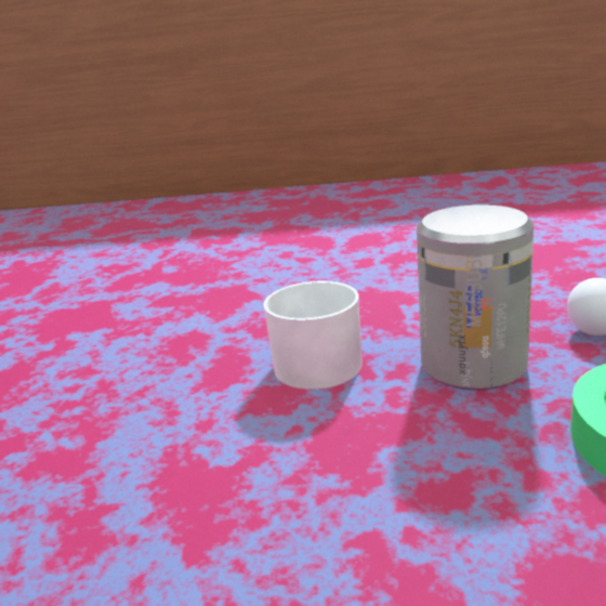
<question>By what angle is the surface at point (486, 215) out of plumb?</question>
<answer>90 degrees</answer>
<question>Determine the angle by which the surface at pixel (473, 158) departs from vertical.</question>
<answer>0 degrees</answer>
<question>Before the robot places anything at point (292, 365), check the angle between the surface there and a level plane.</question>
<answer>89 degrees</answer>
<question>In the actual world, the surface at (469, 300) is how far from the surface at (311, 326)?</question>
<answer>4 inches</answer>
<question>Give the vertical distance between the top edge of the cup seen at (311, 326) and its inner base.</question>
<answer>2 inches</answer>
